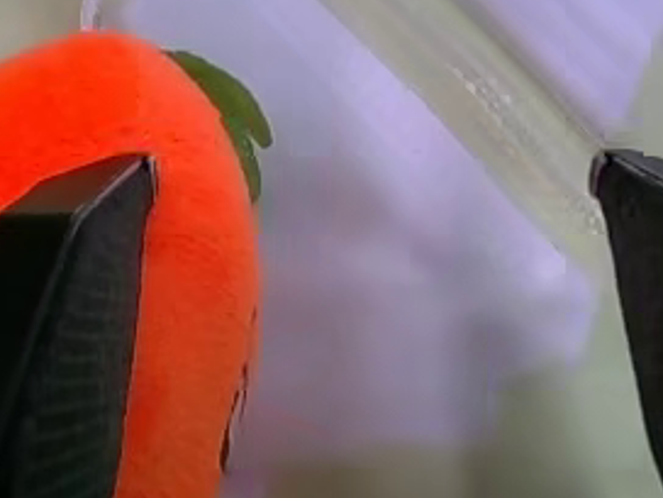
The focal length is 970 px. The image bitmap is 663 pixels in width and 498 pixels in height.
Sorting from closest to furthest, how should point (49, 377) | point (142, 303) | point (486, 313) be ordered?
1. point (49, 377)
2. point (142, 303)
3. point (486, 313)

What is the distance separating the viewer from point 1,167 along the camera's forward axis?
10.6 centimetres

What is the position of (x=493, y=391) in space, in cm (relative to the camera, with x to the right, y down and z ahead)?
(2.2, 1.9, 13.3)

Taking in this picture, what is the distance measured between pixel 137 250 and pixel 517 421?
6.1 centimetres

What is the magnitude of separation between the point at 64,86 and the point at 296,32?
0.180 ft

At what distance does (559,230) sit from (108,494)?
79 mm

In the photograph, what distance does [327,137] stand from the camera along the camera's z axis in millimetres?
146

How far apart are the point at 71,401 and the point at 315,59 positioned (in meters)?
0.09

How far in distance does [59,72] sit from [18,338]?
50 millimetres

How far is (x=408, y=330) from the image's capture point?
137mm

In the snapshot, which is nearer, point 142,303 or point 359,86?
point 142,303

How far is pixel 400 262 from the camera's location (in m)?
0.14

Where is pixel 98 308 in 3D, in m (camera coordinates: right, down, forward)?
(-0.019, 0.005, 0.081)

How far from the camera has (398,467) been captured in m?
0.13

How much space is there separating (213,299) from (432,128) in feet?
0.19

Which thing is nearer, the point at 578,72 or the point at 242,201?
the point at 242,201

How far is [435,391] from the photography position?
0.438 feet

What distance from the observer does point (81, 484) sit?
7.7 centimetres

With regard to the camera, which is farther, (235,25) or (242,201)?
(235,25)

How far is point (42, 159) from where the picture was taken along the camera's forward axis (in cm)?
10.5

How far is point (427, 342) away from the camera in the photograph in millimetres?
136

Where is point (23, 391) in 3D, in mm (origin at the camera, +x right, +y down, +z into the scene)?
(-20, 9, 65)

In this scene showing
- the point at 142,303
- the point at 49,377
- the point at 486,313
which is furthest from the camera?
the point at 486,313
